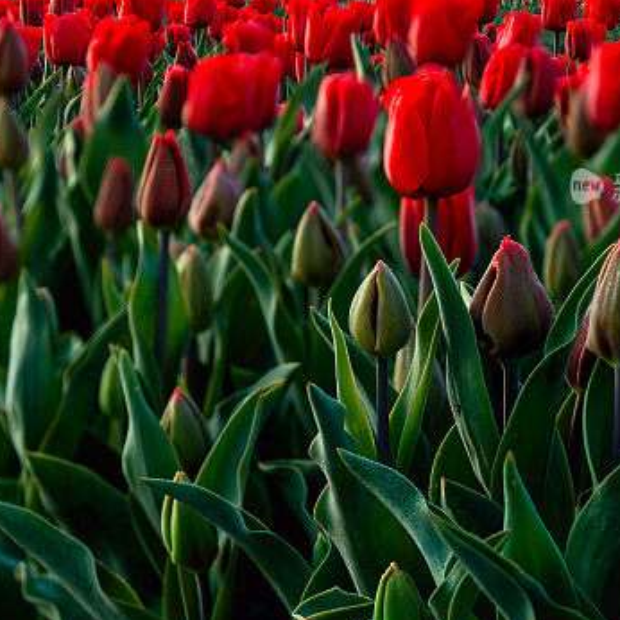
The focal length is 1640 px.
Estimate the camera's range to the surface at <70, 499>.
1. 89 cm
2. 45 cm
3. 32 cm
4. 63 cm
1.

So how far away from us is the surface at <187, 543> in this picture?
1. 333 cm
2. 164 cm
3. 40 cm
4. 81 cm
4.

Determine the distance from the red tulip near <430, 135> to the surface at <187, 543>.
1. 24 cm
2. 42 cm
1.

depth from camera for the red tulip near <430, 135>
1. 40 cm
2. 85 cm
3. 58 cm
2.

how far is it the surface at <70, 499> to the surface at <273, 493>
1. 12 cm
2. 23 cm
1.

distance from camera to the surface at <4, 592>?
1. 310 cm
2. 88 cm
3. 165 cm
2.

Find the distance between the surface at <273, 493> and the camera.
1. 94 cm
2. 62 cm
1.

